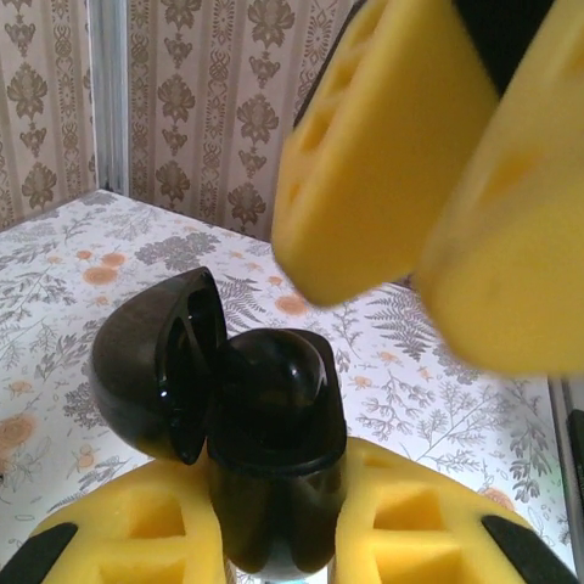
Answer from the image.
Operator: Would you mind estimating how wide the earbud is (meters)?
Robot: Around 0.017 meters, I'd say.
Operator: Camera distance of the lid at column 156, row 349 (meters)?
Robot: Roughly 0.075 meters from the viewpoint.
